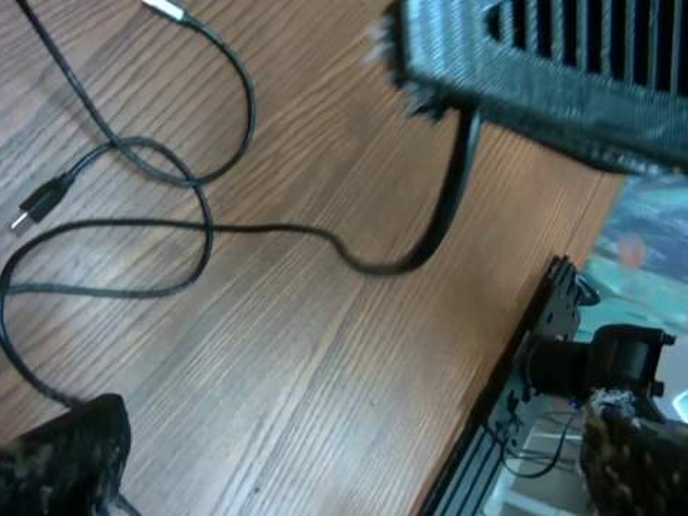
- pixel <533, 169>–pixel <232, 422> distance (inches): 18.6
- further back: pixel <15, 492> or pixel <156, 406>: pixel <156, 406>
- pixel <533, 169> distance from viewpoint (inches): 23.5
- point-to-point distance pixel <473, 466>–pixel <16, 46> (inches): 20.8
- distance camera to pixel <473, 466> (inches): 19.0
